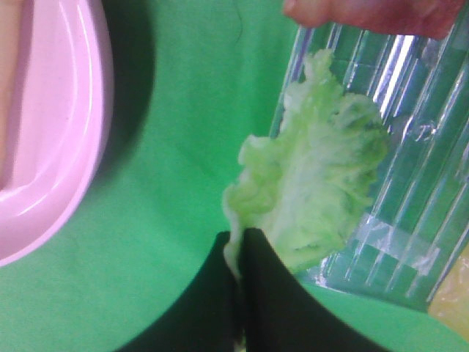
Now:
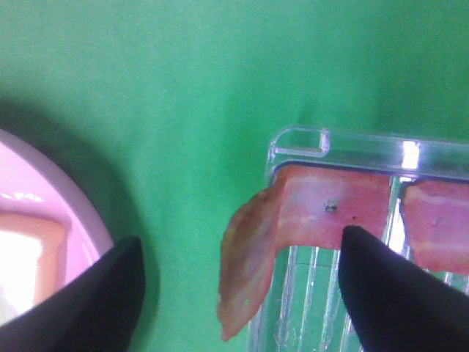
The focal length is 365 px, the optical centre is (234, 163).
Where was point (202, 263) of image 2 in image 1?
[210, 49]
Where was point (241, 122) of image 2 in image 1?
out of view
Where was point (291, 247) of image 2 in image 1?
[330, 30]
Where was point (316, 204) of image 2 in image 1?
out of view
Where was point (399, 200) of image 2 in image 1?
out of view
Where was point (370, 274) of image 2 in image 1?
on the gripper
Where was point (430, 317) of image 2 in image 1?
on the gripper
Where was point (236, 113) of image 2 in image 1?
out of view
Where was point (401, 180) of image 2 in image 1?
out of view
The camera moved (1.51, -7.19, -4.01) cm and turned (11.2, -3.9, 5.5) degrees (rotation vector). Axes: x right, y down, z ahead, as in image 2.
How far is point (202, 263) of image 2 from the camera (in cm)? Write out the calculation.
In image 1: (210, 49)
Lens distortion: small
Corrected for the turn = (210, 49) rotated by (-11.2, 3.9, -5.5) degrees = (228, 125)
Disparity in y = 125 − 263 = -138 px
Pixels from centre = 125 − 163 = -38 px
Depth = (focal length × move down − pixels from centre × move ahead) / disparity = (365 × (-7.19) − (-38) × (-4.01)) / (-138) = (-2624.35 − 152.38) / (-138) = -2776.73 / (-138) = 20.1 cm
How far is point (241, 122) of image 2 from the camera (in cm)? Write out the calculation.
In image 1: out of view, so can't triangulate
Depth by eye ≈ 18.4 cm
